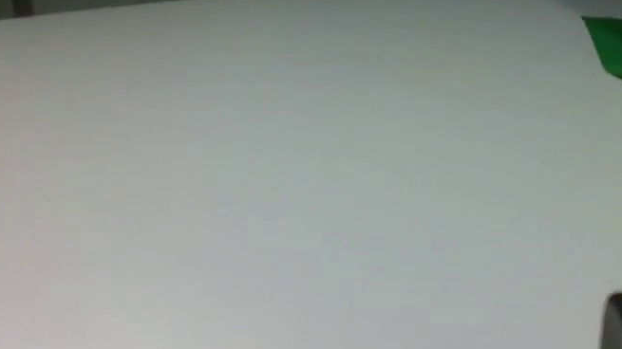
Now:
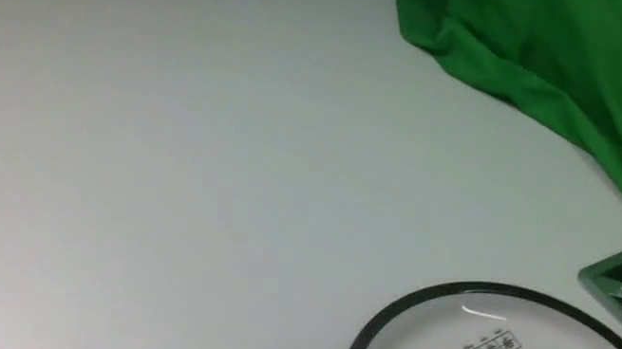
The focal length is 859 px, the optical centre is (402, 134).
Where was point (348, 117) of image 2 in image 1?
[561, 159]
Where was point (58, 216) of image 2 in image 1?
[231, 280]
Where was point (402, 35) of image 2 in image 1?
[603, 68]
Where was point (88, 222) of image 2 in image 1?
[268, 286]
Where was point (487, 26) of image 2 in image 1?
out of view
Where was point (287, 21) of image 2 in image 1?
[470, 58]
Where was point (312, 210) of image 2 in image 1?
[539, 270]
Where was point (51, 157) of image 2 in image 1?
[220, 211]
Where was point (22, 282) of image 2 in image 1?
out of view
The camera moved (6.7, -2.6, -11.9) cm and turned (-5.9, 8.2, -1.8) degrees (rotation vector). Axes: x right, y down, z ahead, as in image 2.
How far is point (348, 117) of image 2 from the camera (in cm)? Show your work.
Same point in image 1: (561, 159)
Lens distortion: small
Corrected for the turn = (561, 159) rotated by (5.9, -8.2, 1.8) degrees = (437, 74)
Disparity in x = 437 - 348 = 89 px
Pixels from centre = 437 - 402 = 35 px
Depth = (focal length * move right - pixels from centre * move ahead) / disparity = (859 * 6.7 - 35 * (-11.9)) / 89 = (5755.3 - (-416.5)) / 89 = 6171.8 / 89 = 69.3 cm
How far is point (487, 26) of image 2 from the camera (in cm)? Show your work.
Same point in image 1: out of view, so can't triangulate
Depth by eye ~ 79.0 cm
